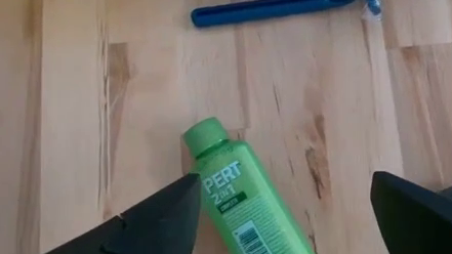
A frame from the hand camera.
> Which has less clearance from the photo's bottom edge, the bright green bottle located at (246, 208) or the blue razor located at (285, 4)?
The bright green bottle
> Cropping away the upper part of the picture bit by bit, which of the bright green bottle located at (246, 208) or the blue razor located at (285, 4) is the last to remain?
The bright green bottle
